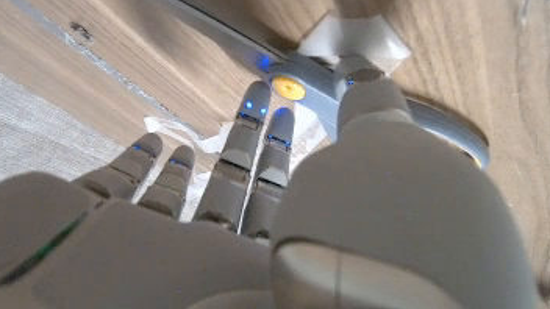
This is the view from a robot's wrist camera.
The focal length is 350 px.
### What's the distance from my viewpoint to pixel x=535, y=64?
around 11.8 centimeters

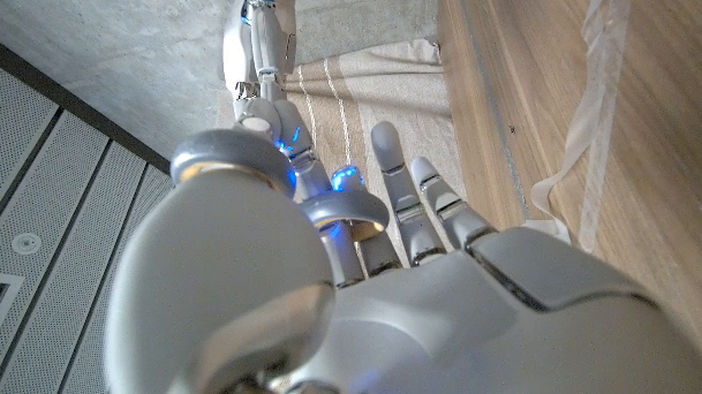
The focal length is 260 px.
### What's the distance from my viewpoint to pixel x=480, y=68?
around 48.3 centimeters

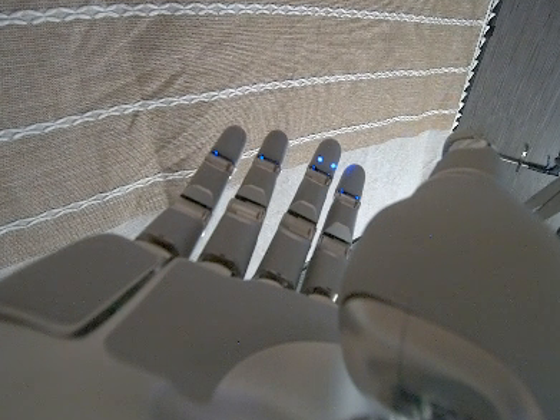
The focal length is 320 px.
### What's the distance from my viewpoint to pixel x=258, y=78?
around 53.5 centimeters

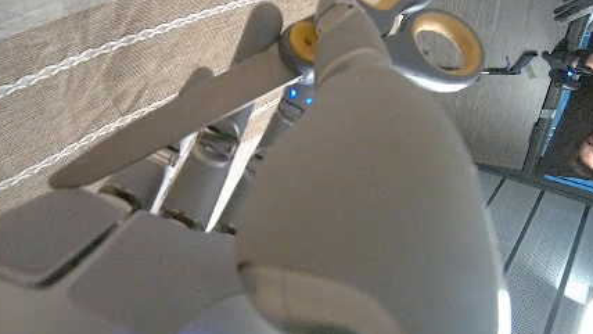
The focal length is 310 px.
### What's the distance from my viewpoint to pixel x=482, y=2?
around 173.0 centimeters

